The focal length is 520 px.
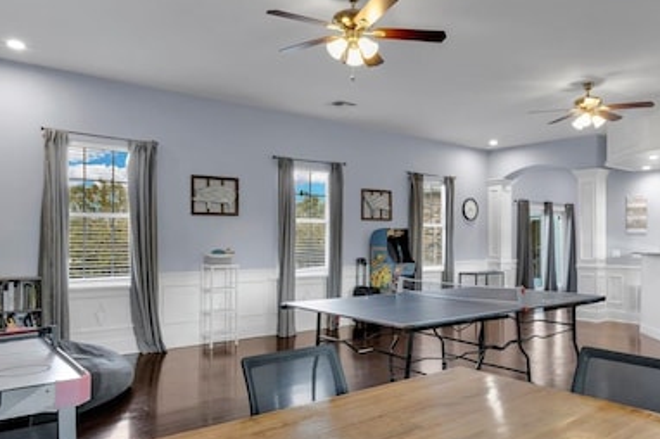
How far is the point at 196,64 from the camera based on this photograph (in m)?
5.15

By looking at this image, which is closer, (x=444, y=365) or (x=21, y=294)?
(x=444, y=365)

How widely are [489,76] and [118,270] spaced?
446 centimetres

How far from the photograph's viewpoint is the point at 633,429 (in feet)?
4.31

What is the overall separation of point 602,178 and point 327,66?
504cm

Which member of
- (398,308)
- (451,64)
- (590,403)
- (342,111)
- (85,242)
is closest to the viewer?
(590,403)

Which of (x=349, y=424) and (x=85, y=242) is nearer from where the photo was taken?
(x=349, y=424)

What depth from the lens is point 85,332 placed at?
5.59m

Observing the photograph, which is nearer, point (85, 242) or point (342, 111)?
point (85, 242)

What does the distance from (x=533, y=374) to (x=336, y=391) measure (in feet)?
10.9

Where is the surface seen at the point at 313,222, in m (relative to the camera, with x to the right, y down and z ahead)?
(-0.20, 0.04, 7.35)

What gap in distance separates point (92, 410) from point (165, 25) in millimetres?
2935

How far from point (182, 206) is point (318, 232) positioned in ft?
6.53

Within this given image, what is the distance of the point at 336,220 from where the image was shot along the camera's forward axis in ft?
23.8

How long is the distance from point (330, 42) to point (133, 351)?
4005mm

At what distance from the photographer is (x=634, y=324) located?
7.21 meters

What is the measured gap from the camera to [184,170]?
20.3 ft

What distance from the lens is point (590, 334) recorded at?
6.52 m

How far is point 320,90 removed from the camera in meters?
5.89

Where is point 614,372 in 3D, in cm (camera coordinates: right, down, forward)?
(100, 54, 171)

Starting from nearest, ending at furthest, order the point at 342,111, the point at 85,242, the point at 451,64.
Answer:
the point at 451,64 < the point at 85,242 < the point at 342,111

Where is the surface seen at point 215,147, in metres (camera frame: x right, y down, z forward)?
(-1.33, -0.85, 6.42)

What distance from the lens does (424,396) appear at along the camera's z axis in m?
1.67
